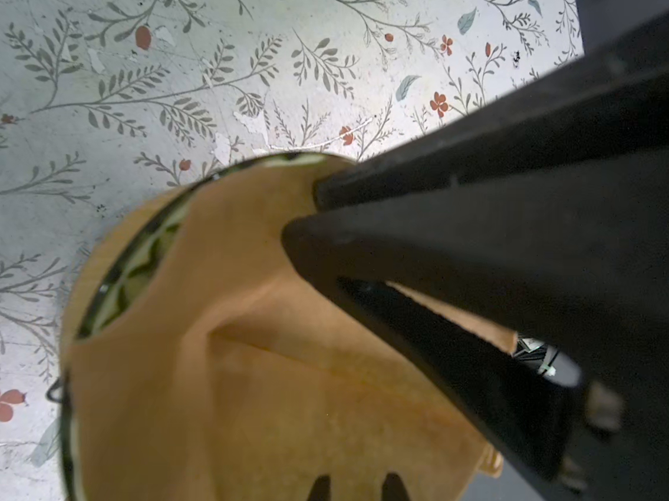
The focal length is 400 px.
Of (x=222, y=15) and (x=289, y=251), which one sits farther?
(x=222, y=15)

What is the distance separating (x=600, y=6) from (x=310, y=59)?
0.444 metres

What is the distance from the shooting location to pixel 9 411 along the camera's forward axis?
0.185m

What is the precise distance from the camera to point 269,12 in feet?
0.817

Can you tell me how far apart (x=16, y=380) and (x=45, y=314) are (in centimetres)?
3.0

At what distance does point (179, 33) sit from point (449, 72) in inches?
8.36

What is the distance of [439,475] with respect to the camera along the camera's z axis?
0.367ft

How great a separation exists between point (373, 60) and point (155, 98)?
15.3 cm

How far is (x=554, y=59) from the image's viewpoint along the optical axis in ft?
1.370

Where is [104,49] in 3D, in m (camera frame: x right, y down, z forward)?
(-0.111, -0.090, 0.204)

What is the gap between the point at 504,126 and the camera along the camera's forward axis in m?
0.060

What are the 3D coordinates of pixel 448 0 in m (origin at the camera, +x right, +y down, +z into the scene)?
(0.094, -0.190, 0.331)

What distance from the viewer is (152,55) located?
0.216 meters

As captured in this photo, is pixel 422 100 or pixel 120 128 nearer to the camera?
pixel 120 128

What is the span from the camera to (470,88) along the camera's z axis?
0.348 m

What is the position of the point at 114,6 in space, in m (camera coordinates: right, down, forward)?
(-0.107, -0.111, 0.206)

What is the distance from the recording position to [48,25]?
193mm

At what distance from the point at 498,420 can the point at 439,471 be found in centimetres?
5.4

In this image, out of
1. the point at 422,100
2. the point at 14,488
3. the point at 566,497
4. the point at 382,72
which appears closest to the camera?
the point at 566,497

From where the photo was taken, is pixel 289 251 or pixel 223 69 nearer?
pixel 289 251

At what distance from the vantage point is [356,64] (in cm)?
28.4

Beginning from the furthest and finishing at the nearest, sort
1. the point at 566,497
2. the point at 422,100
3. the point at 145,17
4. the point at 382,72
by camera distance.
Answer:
the point at 422,100
the point at 382,72
the point at 145,17
the point at 566,497

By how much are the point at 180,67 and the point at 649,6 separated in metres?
0.531
